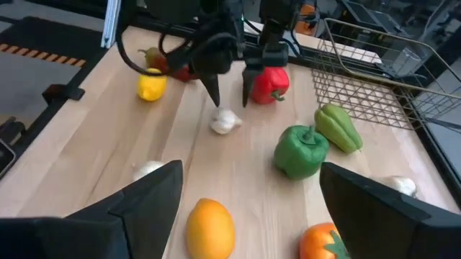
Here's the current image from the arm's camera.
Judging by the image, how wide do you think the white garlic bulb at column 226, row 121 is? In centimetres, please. 4.3
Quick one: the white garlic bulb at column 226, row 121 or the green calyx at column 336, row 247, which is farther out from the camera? white garlic bulb
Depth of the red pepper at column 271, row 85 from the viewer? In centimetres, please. 45.1
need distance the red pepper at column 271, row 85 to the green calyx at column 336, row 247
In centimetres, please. 29.1
